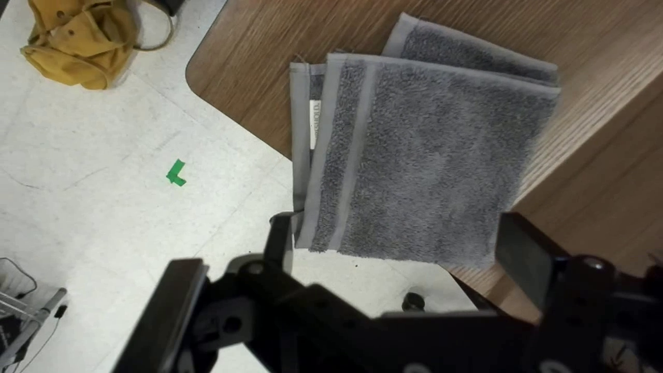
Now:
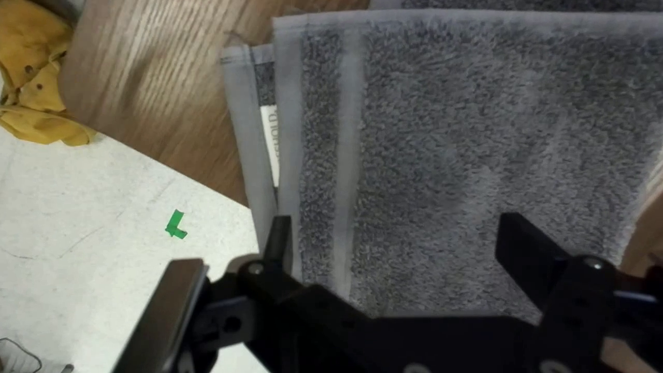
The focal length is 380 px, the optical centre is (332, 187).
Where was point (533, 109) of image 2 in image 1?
[467, 123]
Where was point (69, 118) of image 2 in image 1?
[94, 64]
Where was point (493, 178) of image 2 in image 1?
[440, 160]
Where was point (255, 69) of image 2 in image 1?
[310, 78]
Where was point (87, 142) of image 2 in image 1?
[104, 87]
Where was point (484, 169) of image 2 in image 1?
[436, 154]
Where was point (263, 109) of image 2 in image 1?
[311, 101]
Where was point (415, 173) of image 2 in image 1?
[396, 151]
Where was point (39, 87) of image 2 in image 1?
[71, 33]
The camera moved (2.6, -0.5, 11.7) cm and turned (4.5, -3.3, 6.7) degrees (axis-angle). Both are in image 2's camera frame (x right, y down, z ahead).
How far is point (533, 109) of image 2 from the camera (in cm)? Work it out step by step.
Match in image 1: (467, 123)
Lens distortion: small
With the camera's turn undone = (467, 123) rotated by (-4.5, 3.3, -6.7) degrees = (484, 136)
Disparity in x = 484 - 533 = -49 px
Pixels from centre = 484 - 332 = 152 px
Depth = (focal length * move right - pixels from centre * move ahead) / disparity = (380 * 2.6 - 152 * 11.7) / (-49) = (988 - 1778.4) / (-49) = -790.4 / (-49) = 16.1 cm
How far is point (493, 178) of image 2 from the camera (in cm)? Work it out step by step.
Match in image 1: (440, 160)
Lens distortion: small
With the camera's turn undone = (440, 160) rotated by (-4.5, 3.3, -6.7) degrees = (461, 176)
Disparity in x = 461 - 493 = -32 px
Pixels from centre = 461 - 332 = 129 px
Depth = (focal length * move right - pixels from centre * move ahead) / disparity = (380 * 2.6 - 129 * 11.7) / (-32) = (988 - 1509.3) / (-32) = -521.3 / (-32) = 16.3 cm
